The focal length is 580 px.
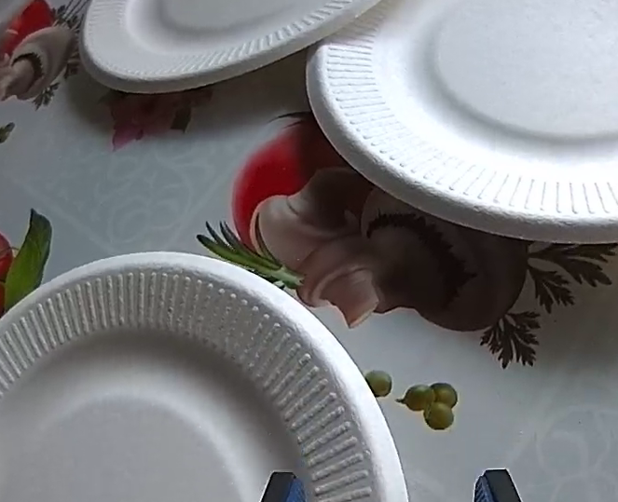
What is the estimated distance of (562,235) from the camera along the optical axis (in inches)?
5.32

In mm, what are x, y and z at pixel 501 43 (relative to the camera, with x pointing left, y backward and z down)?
(-67, -192, -78)

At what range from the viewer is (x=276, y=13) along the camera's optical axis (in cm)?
23.1

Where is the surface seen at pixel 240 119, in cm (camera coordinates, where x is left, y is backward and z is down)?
(2.6, -21.1, -5.0)

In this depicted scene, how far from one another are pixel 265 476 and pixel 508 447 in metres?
0.064

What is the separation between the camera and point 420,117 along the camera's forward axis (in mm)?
181

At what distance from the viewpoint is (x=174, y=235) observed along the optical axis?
193 mm

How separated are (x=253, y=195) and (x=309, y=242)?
0.096 feet

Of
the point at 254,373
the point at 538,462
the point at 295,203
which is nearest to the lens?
the point at 538,462

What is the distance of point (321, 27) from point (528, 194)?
0.102m

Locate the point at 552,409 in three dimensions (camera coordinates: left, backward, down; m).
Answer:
(-0.062, -0.133, 0.040)

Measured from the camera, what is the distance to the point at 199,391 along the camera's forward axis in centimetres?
15.7

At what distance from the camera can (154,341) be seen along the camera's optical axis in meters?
0.166

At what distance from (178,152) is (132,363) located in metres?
0.084

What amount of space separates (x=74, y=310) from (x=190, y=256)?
0.148 ft

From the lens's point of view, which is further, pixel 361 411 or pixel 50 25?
pixel 50 25

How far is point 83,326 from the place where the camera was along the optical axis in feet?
0.569

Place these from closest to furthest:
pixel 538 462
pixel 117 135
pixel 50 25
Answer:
pixel 538 462 < pixel 117 135 < pixel 50 25

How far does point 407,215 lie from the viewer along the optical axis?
0.562ft

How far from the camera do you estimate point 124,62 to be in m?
0.236

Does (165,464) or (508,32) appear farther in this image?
(508,32)

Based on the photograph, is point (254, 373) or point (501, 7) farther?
point (501, 7)

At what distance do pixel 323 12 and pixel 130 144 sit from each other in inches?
3.61
